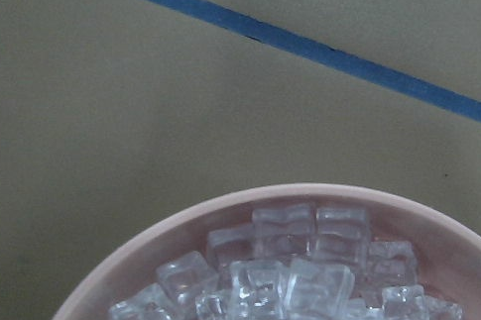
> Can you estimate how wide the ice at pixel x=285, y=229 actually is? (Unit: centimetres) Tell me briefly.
2.5 cm or so.
